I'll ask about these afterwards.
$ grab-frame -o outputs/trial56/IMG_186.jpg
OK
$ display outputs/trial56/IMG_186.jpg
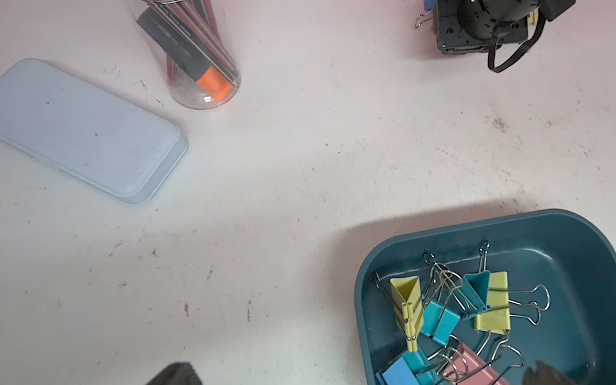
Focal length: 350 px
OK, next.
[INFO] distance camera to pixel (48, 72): 42 cm.
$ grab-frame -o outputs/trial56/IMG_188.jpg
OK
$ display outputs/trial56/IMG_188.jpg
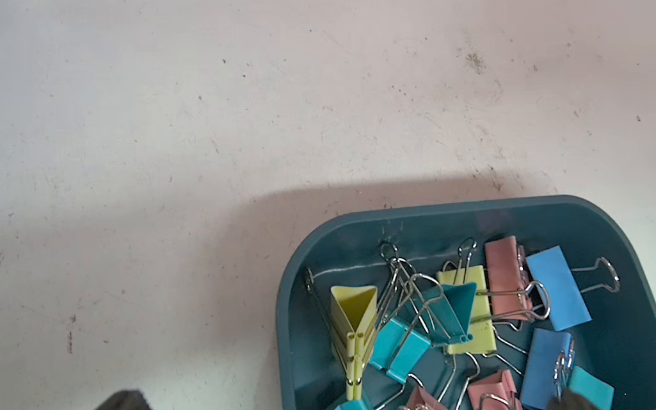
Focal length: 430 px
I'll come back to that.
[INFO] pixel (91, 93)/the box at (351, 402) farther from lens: Pixel (91, 93).
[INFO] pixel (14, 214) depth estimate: 25 cm.
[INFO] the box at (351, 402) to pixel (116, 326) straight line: 13 cm.
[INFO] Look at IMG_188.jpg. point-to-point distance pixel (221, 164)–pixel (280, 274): 8 cm.
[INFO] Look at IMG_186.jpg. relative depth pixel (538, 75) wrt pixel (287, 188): 6 cm.
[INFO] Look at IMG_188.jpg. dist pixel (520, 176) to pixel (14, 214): 36 cm.
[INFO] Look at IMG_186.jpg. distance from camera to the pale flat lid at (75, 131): 39 cm.
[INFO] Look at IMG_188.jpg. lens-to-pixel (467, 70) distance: 38 cm.
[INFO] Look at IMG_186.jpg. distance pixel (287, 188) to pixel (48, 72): 28 cm.
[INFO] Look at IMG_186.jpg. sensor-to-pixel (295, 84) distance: 45 cm.
